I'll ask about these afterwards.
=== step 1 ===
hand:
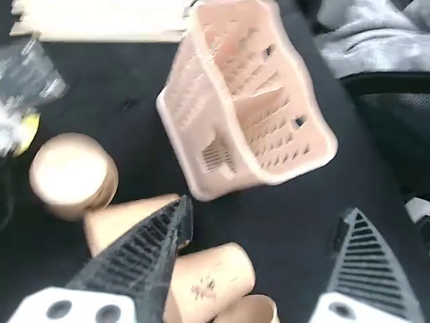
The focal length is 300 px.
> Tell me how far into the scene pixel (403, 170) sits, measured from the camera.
479 millimeters.
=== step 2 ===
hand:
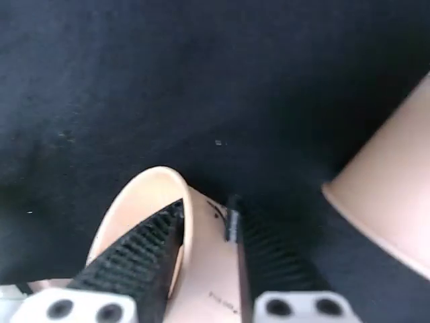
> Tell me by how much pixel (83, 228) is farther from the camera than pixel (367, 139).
33 millimeters.
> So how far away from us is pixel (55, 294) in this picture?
76 millimeters.
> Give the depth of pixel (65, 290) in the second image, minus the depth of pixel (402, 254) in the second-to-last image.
-365 millimeters.
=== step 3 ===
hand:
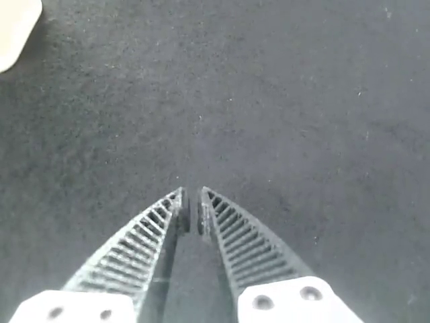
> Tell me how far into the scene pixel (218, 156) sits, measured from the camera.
189 millimeters.
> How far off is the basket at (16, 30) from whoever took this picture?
186 millimeters.
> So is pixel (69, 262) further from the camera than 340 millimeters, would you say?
Nope.
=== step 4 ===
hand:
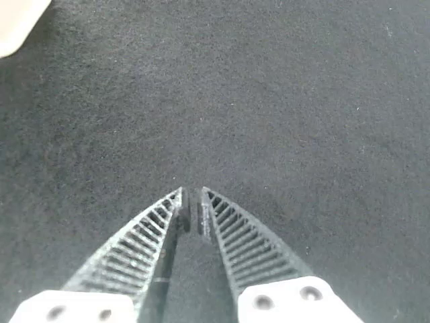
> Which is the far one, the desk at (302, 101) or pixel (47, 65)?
The desk at (302, 101).
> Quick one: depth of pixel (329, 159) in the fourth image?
205 millimeters.
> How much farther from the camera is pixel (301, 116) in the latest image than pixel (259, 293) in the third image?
135 millimeters.
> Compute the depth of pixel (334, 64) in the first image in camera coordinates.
481 millimeters.
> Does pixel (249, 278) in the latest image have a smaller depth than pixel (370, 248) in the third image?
Yep.
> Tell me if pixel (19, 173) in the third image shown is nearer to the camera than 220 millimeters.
Yep.
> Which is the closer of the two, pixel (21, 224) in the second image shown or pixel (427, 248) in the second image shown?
Pixel (427, 248) in the second image shown.
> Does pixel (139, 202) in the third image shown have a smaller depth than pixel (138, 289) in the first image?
Nope.
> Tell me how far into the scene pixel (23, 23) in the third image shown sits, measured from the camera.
190 millimeters.
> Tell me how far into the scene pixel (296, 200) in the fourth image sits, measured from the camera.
189 millimeters.
